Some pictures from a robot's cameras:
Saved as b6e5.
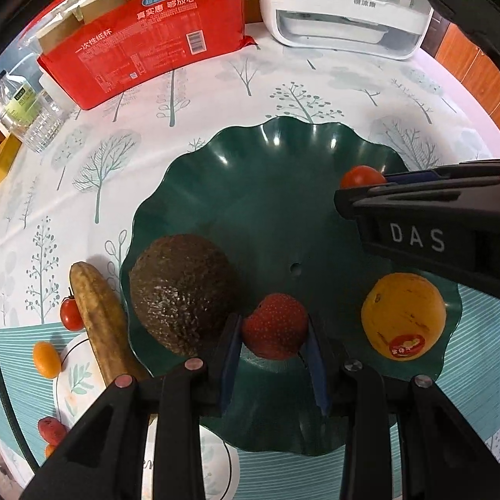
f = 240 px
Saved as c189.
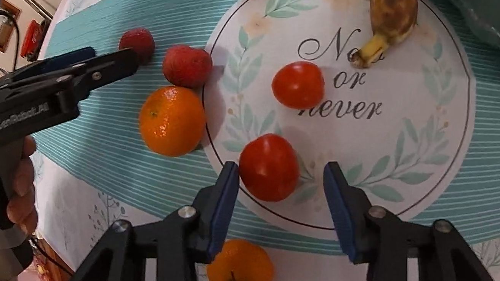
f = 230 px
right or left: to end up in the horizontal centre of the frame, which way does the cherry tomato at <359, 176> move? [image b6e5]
left
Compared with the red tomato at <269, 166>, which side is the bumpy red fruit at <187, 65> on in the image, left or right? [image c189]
left
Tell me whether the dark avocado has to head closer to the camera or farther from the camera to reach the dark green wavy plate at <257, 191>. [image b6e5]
farther
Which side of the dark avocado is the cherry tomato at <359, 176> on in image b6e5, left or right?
right
